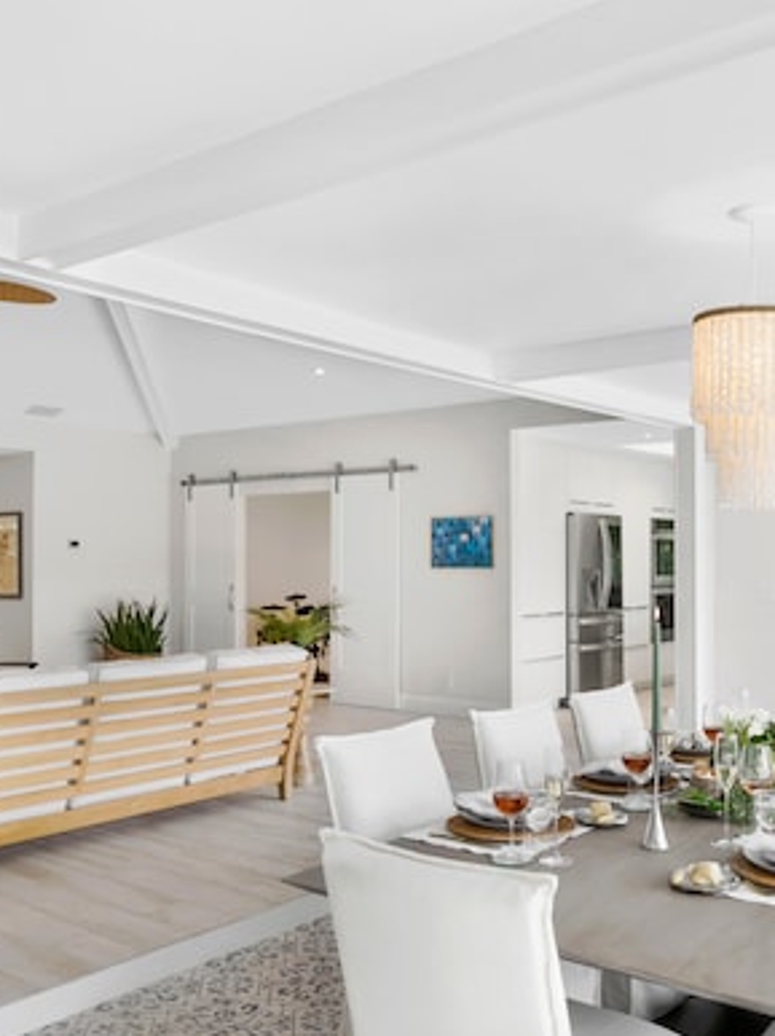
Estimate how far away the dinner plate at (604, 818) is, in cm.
270.7
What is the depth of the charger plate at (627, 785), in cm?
307.0
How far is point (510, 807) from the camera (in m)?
2.35
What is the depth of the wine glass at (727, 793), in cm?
261.9
